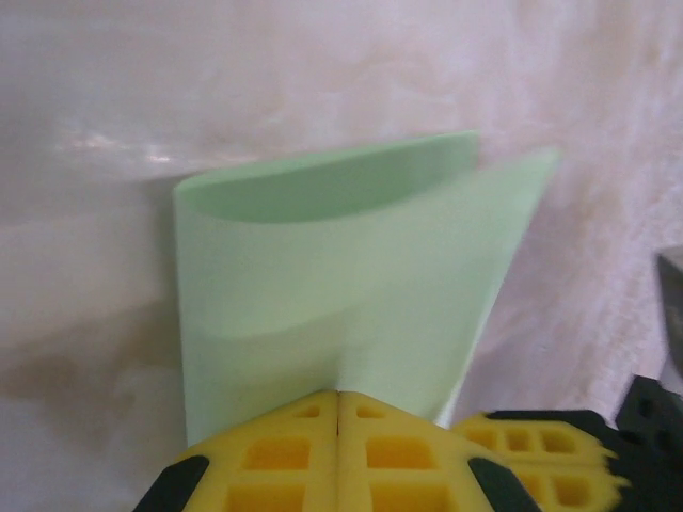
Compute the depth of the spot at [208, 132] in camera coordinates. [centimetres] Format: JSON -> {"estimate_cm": 7.1}
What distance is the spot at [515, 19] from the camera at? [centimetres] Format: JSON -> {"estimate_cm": 11.9}
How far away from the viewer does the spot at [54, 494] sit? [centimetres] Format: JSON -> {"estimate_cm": 7.1}
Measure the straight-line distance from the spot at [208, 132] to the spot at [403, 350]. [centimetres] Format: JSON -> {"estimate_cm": 7.7}
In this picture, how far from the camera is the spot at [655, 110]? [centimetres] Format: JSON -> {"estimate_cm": 22.6}
